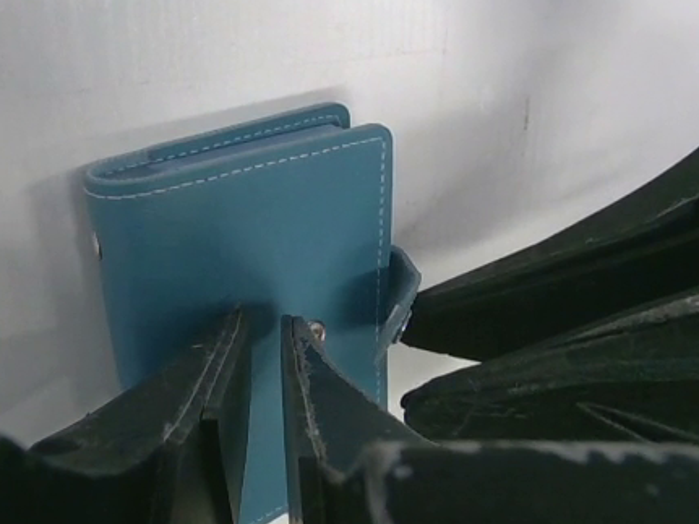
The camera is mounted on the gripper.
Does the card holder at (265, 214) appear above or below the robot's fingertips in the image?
above
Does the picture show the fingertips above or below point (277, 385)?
above
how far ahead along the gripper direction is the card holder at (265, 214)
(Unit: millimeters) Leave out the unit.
17
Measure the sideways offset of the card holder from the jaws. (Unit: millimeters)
2 to the right
